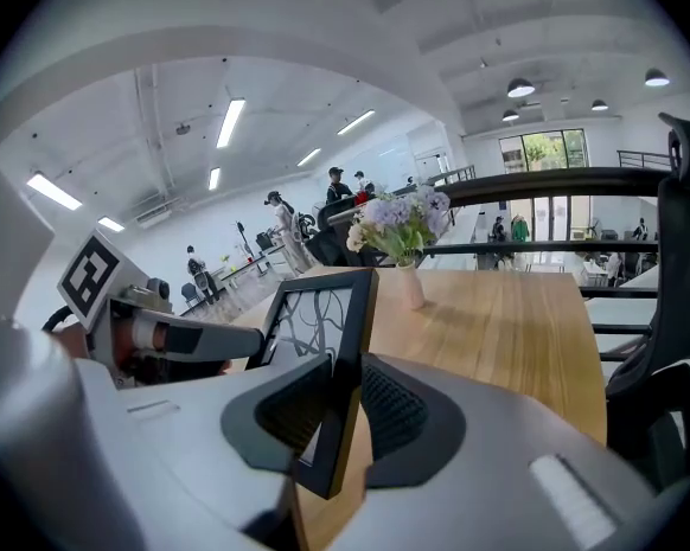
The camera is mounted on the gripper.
[request] Checking: how far is the point at (259, 123) from my camera right now?
Options: 9.5 ft | 19.9 ft
[reply] 9.5 ft
[request] Camera-to-point at (325, 314) range?
Options: 0.4 ft | 0.3 ft
[reply] 0.4 ft
[request] Work out how far the point at (236, 226) is from the camera's viewpoint.
Options: 16.0 ft | 23.7 ft
[reply] 16.0 ft
[request] Tell me: the point at (228, 328) or the point at (211, 146), which is nearer the camera?
Options: the point at (228, 328) | the point at (211, 146)
[reply] the point at (228, 328)
[request] From where the camera is, is the point at (269, 180) the more distant one compared to the point at (345, 359)?
Options: Yes | No
[reply] Yes
[request] Compute the norm of the vector from the point at (228, 328) to the point at (345, 359).
Options: 0.3 ft | 0.5 ft | 0.9 ft
[reply] 0.3 ft
